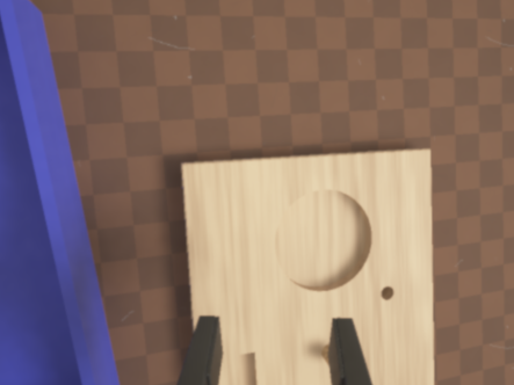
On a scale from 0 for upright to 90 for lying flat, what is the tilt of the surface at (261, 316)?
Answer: 90°
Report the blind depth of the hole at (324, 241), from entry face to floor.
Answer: 0.6 cm
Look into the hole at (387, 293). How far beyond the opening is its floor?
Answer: 0.8 cm
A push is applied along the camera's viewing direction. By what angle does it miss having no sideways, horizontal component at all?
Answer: 13°
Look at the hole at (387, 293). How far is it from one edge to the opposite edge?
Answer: 0.7 cm
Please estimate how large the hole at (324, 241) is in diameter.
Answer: 4.7 cm
